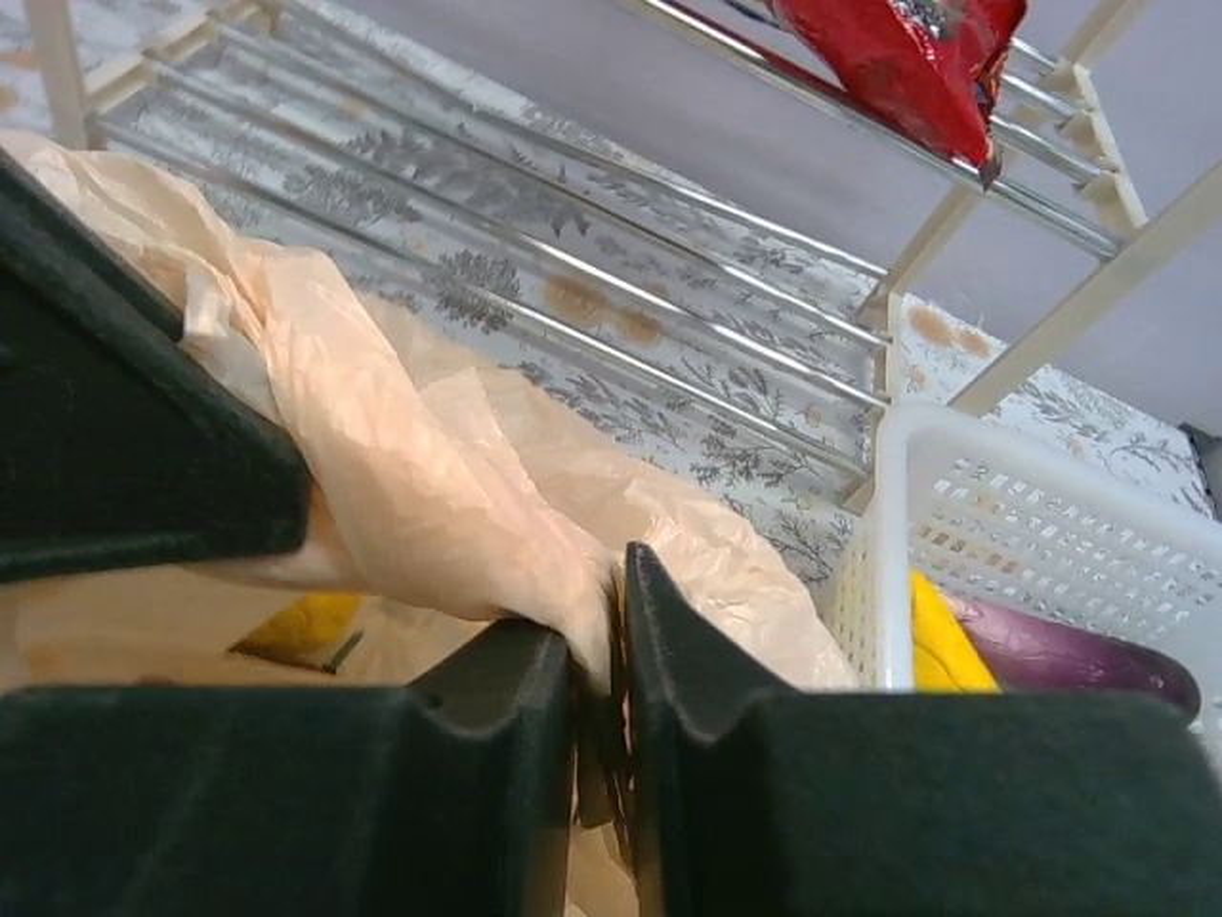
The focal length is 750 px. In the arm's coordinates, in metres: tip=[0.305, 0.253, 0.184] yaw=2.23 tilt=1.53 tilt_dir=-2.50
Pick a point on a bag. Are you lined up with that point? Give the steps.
Bag: at (451, 499)
Spot straight below the gripper: (455, 781)
Offset right in the image ≈ -0.036 m
Offset up in the image ≈ -0.023 m, ignoring height (the point only appears above the landing spot because of the viewpoint)
Image right, in the arm's axes = (cos(yaw), sin(yaw)) = (cos(2.23), sin(2.23)) = (-0.612, 0.790)
Image up, in the arm's axes = (-sin(yaw), cos(yaw)) = (-0.790, -0.612)
Move = offset right × image right + offset up × image up = -0.036 × (-0.612, 0.790) + (-0.023) × (-0.790, -0.612) = (0.040, -0.014) m
New position = tip + move = (0.305, 0.253) + (0.040, -0.014) = (0.345, 0.239) m
Distance to move = √(0.040² + (-0.014)²) = 0.042 m
Lined up (within 0.02 m)? 0.042 ≥ 0.02, so no
